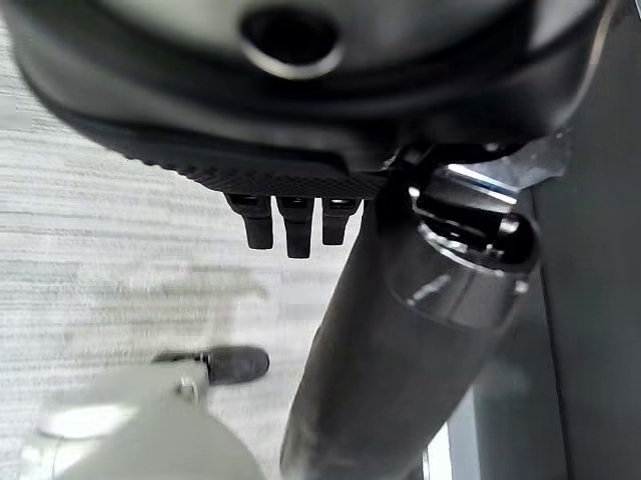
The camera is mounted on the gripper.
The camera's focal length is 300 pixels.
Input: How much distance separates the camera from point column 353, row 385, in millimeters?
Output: 89
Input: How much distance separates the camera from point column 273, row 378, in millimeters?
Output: 543
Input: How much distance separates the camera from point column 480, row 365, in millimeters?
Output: 78
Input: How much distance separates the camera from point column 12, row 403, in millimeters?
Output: 427
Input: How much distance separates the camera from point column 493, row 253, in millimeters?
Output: 71
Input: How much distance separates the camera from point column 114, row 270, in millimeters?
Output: 490
